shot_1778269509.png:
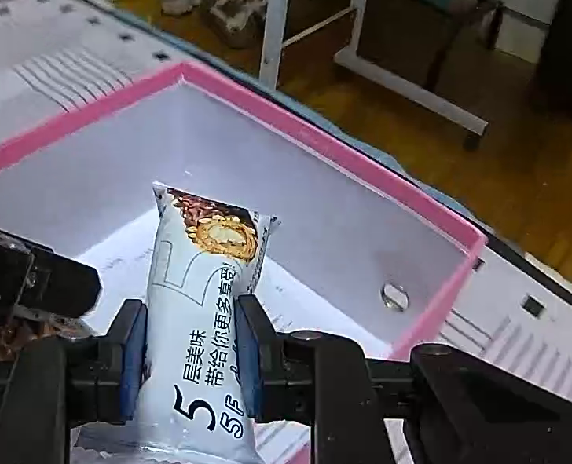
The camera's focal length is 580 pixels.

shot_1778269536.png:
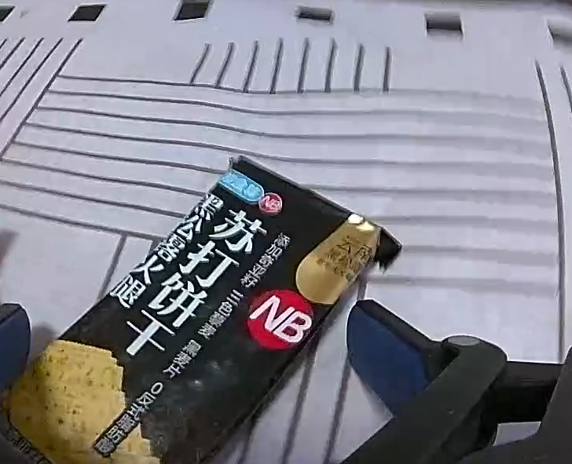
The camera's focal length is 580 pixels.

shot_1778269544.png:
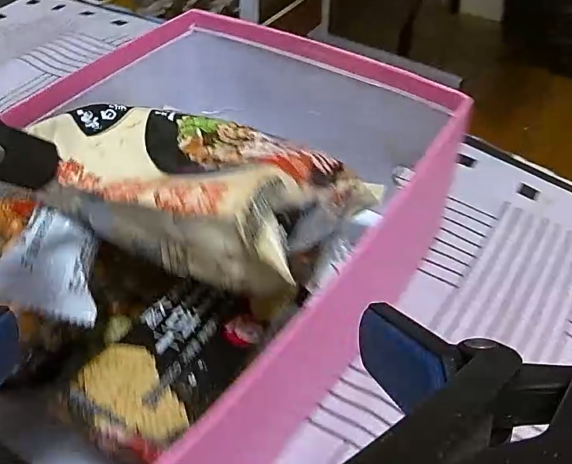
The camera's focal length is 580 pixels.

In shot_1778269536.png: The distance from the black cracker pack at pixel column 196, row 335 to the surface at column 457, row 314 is 3 inches.
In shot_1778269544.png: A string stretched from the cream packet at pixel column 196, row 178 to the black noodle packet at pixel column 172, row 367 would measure 3 inches.
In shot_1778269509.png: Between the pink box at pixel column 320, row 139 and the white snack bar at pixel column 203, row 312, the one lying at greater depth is the pink box.
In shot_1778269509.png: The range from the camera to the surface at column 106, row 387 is 4 inches.
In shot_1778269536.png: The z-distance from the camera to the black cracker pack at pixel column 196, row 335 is 6 inches.
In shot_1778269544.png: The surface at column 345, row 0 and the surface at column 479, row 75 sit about 16 inches from each other.
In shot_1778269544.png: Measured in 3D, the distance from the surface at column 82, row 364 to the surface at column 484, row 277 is 10 inches.
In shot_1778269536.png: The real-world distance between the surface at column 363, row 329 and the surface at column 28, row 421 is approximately 3 inches.
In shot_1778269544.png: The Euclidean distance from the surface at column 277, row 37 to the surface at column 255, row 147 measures 5 inches.
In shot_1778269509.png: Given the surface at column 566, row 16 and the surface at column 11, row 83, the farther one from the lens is the surface at column 566, row 16.
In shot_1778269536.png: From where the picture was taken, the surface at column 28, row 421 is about 5 inches away.
